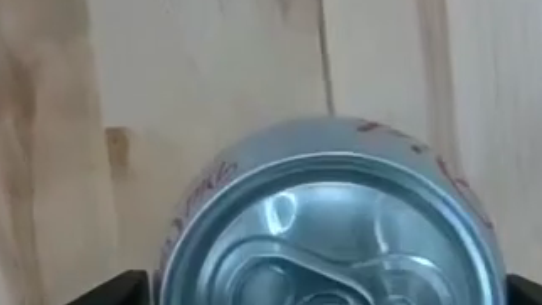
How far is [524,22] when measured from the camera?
0.20 metres

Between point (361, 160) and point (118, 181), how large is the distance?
15.3 cm

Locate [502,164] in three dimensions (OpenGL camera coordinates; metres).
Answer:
(0.085, -0.005, -0.200)

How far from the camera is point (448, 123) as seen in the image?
0.659 ft

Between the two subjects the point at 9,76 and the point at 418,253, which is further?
the point at 9,76

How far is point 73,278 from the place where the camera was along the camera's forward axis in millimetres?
212

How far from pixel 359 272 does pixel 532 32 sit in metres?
0.16

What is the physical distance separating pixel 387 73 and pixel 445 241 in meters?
0.13

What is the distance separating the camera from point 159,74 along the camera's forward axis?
208 mm

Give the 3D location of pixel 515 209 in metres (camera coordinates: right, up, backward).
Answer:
(0.090, -0.021, -0.199)

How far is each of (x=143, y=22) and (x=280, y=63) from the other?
0.05 m

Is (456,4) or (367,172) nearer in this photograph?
(367,172)

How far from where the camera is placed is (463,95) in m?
0.20

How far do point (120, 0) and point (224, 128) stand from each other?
0.06m

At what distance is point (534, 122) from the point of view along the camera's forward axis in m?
0.20

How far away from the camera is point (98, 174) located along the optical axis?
211mm

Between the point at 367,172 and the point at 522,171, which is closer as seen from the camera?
the point at 367,172

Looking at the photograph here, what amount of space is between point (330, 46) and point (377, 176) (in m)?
0.14

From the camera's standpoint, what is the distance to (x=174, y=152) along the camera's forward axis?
0.21 m

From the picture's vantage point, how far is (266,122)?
0.21m

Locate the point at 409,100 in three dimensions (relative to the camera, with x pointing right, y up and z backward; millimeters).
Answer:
(51, 19, -202)
